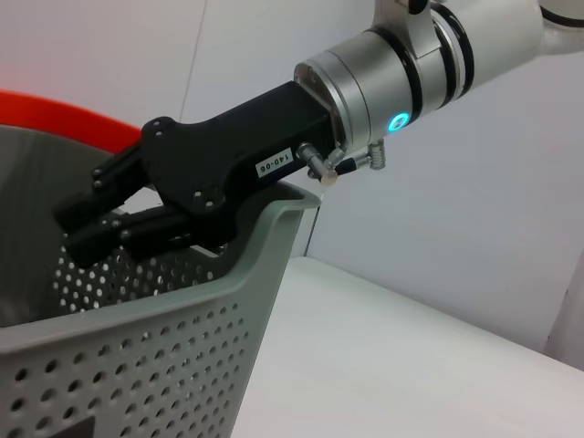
depth to the spot at pixel [62, 398]: 184 millimetres.
the spot at pixel [246, 363] → the spot at pixel [360, 46] length: 177 millimetres.
the spot at pixel [360, 46] observed depth: 276 millimetres.
additional distance the spot at pixel [348, 344] beyond the spot at pixel [246, 363]: 318 millimetres.
the spot at pixel [518, 171] camera depth: 818 millimetres.
the spot at pixel [543, 111] depth (from camera): 796 millimetres.
